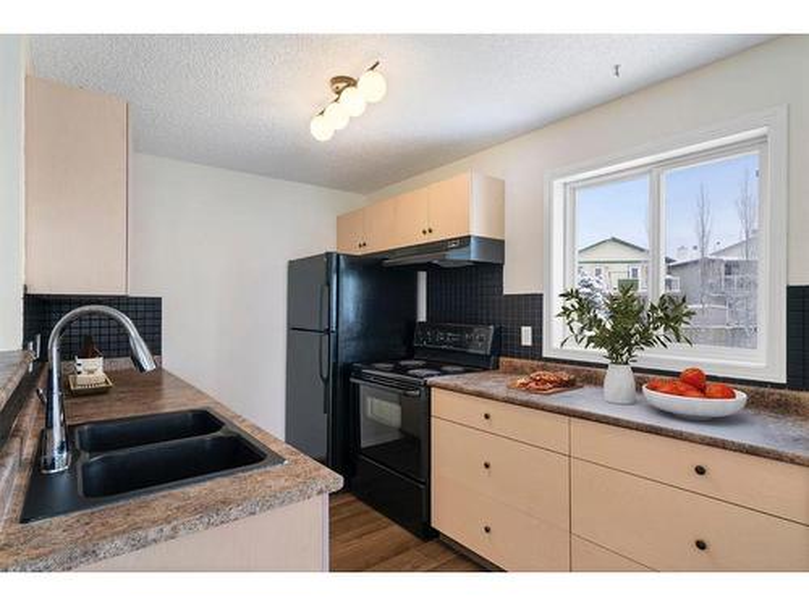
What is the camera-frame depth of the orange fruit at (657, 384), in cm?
169.3
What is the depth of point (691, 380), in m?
1.572
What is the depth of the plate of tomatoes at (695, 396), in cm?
150.3
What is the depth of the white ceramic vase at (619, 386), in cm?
177.1
